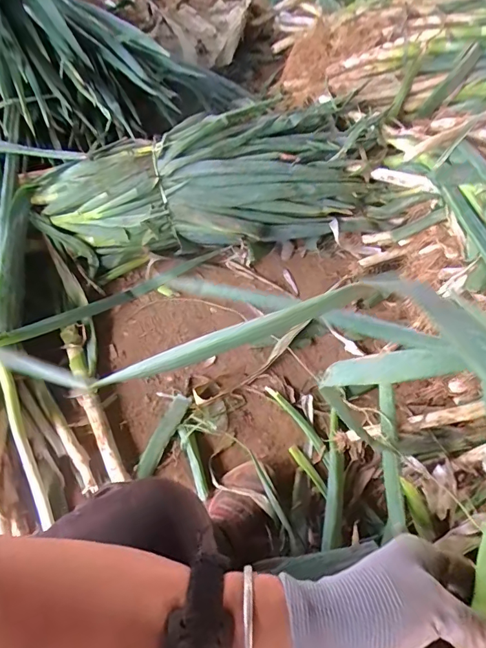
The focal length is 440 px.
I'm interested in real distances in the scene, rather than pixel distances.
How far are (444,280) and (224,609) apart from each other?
77.9 centimetres

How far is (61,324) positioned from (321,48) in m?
1.054

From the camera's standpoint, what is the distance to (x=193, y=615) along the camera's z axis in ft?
0.803

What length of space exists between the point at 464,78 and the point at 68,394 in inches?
46.46

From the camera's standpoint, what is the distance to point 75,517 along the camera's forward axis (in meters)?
0.320

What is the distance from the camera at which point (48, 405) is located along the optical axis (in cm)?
73.8

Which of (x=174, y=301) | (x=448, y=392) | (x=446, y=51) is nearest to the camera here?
(x=448, y=392)

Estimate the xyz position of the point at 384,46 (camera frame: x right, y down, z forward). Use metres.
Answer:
(0.373, -0.729, 1.154)

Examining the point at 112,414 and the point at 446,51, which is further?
the point at 446,51

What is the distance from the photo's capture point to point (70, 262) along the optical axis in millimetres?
907

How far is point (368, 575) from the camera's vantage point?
264mm

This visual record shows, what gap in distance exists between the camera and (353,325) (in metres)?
0.886

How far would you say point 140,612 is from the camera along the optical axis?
24.0 cm

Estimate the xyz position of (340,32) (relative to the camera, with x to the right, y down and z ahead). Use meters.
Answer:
(0.259, -0.776, 1.169)

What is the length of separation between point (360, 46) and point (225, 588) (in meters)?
1.330

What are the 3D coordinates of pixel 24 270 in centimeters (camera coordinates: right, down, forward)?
(-42.7, -10.6, 86.1)

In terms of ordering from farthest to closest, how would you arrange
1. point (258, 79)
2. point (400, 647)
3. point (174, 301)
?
1. point (258, 79)
2. point (174, 301)
3. point (400, 647)

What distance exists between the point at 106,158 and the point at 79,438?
577 millimetres

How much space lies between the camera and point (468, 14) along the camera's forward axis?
1113mm

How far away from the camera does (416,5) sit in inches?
44.95

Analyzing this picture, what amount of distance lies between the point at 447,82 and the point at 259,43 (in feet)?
2.238

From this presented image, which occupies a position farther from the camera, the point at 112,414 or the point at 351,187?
the point at 351,187

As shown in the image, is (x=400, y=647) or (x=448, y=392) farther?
(x=448, y=392)
